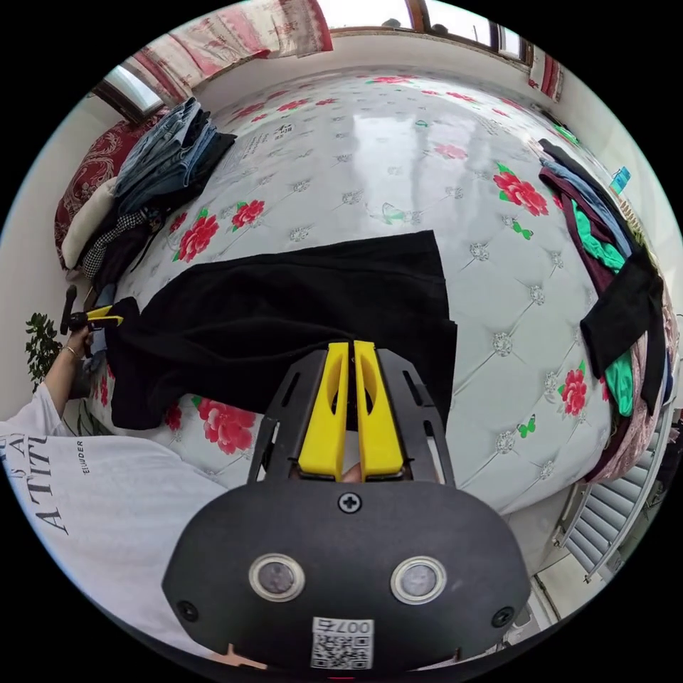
Give the depth of the spot at column 440, row 401 relative to the camera.
[1] 45.7 centimetres [2] 29.2 centimetres
[2]

Which is farther out, the spot at column 177, row 280 or the spot at column 420, row 356?
[1] the spot at column 177, row 280 [2] the spot at column 420, row 356
[1]

Looking at this photo, what's the depth of the spot at column 289, row 224?
[1] 72.1 centimetres [2] 40.0 centimetres
[2]

What's the camera depth reading for the spot at column 246, row 245?
[1] 41.8 centimetres [2] 68.6 centimetres
[1]

depth from camera for the spot at column 225, row 423
[1] 36.8 centimetres [2] 79.0 centimetres
[1]

What's the range from the camera to the spot at column 482, row 221?
[1] 13.6 centimetres [2] 48.3 centimetres [3] 31.7 centimetres [4] 20.8 centimetres
[3]

